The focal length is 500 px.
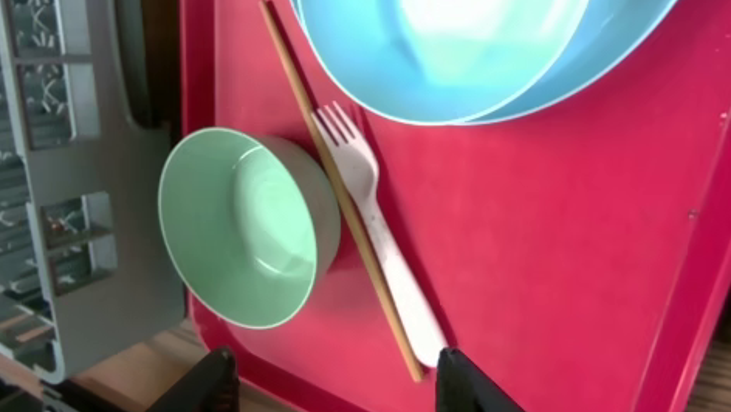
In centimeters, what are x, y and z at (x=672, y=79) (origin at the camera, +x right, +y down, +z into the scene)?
(12.3, -5.1, 20.6)

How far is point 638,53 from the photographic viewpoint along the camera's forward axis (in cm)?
20.8

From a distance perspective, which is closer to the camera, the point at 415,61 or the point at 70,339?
the point at 415,61

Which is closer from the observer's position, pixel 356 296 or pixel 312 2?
pixel 312 2

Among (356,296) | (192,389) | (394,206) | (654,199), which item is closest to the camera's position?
(192,389)

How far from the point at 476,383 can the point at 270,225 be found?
0.863 ft

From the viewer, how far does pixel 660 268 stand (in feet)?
0.75

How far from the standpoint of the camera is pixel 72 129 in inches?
11.93

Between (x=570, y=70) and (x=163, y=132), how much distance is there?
26.8 centimetres

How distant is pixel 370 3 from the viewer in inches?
9.66

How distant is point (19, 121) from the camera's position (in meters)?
0.27

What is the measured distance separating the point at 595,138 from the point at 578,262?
5.9 centimetres

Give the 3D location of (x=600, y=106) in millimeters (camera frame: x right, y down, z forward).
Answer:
(101, -43, 221)

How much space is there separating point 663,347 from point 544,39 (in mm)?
147

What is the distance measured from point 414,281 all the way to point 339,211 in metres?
0.06

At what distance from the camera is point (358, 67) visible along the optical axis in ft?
0.78

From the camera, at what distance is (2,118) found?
44.3 centimetres

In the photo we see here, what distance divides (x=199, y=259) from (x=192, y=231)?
0.060ft

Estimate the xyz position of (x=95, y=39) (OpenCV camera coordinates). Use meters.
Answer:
(-0.166, -0.102, 0.294)

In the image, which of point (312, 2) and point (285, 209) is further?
point (285, 209)

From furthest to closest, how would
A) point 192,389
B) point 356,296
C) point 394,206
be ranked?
point 356,296 > point 394,206 > point 192,389

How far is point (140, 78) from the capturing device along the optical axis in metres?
0.33

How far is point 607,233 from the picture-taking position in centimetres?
23.4
